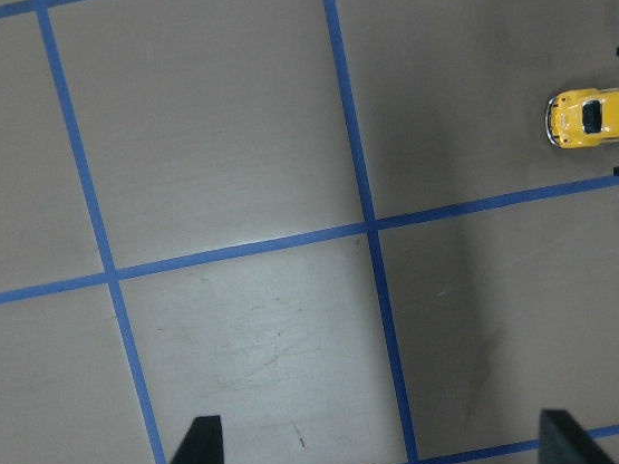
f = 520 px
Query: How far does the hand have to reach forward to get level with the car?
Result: About 27.1 centimetres.
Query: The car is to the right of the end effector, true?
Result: Yes.
